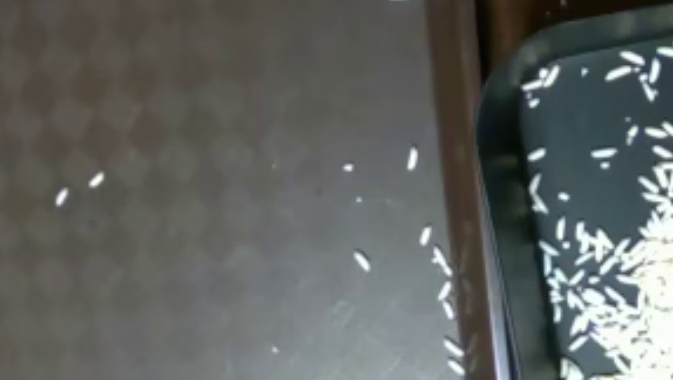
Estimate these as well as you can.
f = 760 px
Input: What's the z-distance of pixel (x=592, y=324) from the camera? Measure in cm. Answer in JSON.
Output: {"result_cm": 22.1}
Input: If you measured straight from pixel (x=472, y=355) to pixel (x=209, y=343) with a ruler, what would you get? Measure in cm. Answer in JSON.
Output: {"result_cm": 8.6}
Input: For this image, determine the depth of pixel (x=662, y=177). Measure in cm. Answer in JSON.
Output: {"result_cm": 20.8}
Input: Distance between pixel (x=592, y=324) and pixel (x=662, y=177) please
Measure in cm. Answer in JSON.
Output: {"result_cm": 4.8}
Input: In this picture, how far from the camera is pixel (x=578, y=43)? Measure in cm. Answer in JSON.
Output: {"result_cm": 20.6}
